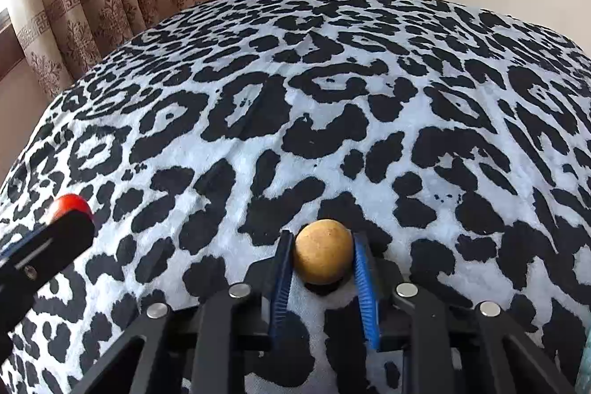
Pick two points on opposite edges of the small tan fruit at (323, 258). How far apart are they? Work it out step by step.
Actual size ≈ 2.8 cm
Opposite edges: (323, 219), (323, 284)
Size in pixels = 284 − 219 = 65 px
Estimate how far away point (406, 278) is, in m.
0.114
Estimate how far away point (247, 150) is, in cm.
17.0
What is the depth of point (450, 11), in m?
0.287
